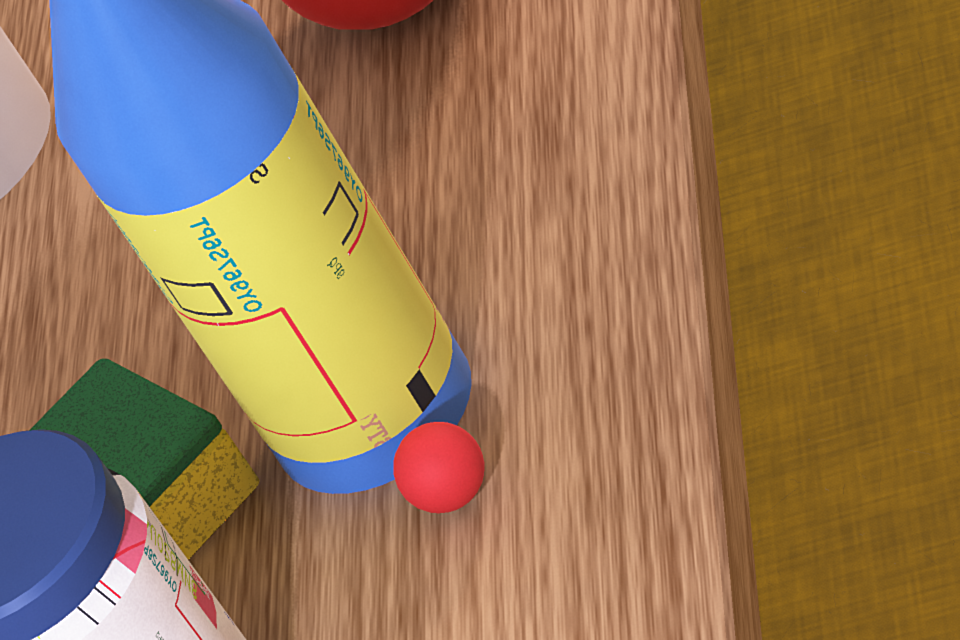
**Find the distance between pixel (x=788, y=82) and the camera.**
About 221.3 cm.

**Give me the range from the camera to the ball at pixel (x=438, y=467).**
About 94.5 cm.

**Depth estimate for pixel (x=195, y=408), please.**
About 98.9 cm.

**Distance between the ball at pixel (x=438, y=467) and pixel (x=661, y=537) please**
About 6.9 cm.

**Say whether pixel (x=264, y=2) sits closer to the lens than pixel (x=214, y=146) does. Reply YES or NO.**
NO.

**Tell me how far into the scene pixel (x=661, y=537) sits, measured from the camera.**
About 92.3 cm.

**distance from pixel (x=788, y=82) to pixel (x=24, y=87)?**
About 111.2 cm.

